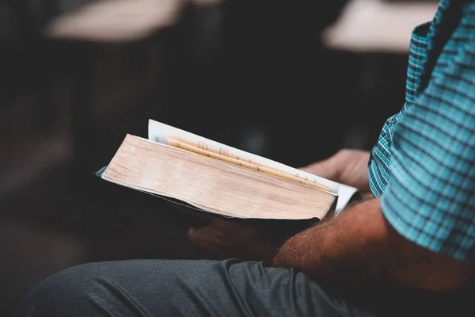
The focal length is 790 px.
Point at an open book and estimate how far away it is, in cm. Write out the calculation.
Position in the image: (220, 177)
Edges: (115, 155), (346, 203)
Size in the image = √((346 - 115)² + (203 - 155)²) = 236 px
True size ≈ 22.5 cm
Distance = focal length × true size / size in the image = 790 × 22.5 / 236 = 75.3 cm
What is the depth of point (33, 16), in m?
1.082
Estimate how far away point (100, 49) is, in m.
1.129
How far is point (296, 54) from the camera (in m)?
1.105
